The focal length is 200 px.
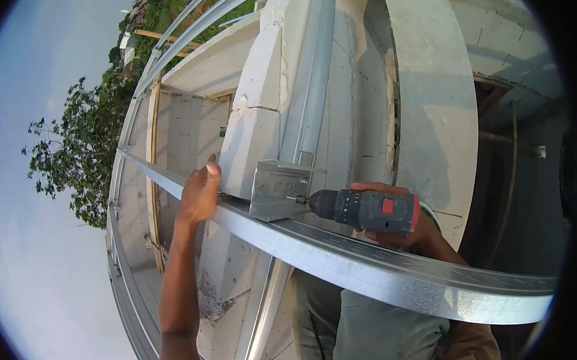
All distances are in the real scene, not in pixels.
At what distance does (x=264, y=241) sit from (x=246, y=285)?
7.17 inches

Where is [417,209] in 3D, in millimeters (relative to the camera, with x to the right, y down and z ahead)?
(156, 36, 202)

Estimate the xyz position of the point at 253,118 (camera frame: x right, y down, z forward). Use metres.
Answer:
(-0.056, -0.100, 0.310)

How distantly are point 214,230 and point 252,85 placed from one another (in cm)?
26.8

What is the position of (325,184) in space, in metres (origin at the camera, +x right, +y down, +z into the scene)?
(0.101, 0.011, 0.535)

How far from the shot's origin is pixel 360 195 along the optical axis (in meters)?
0.245

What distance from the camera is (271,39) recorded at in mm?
321

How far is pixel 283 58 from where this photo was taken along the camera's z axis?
0.335 m

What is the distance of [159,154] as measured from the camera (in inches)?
97.72

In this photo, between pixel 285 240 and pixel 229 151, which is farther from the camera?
pixel 229 151

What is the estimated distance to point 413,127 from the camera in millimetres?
463

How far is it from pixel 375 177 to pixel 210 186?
38.56 inches

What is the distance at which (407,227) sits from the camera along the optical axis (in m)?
0.204

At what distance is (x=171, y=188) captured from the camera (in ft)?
1.398

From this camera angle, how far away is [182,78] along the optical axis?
1.864 meters

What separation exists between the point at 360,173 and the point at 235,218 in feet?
2.047

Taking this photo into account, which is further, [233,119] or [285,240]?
[233,119]

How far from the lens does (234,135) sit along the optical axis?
33.1 cm

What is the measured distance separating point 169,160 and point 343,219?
304.2 cm

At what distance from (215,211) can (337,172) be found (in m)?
0.400
